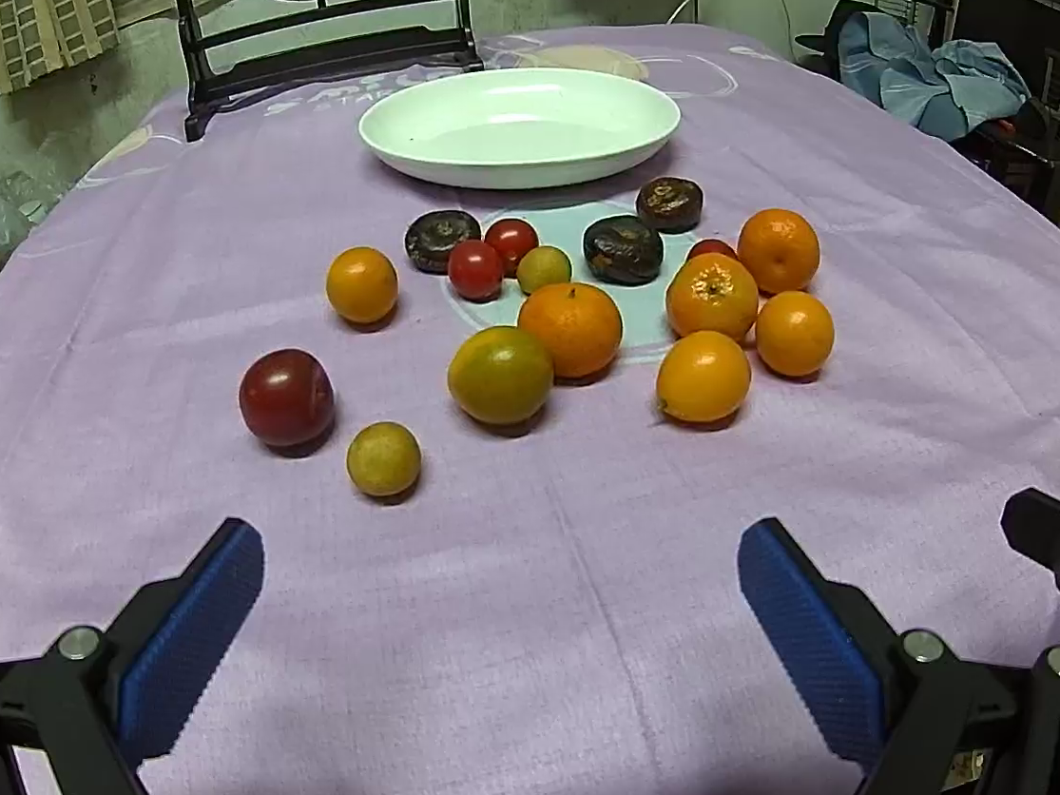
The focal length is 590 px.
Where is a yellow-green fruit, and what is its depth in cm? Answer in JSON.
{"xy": [383, 461], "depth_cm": 19.6}
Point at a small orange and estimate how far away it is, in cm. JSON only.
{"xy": [795, 332], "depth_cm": 22.2}
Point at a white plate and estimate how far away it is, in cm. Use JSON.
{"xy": [505, 126], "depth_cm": 47.2}
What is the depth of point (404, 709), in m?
0.14
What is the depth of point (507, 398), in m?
0.21
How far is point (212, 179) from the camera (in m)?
0.45
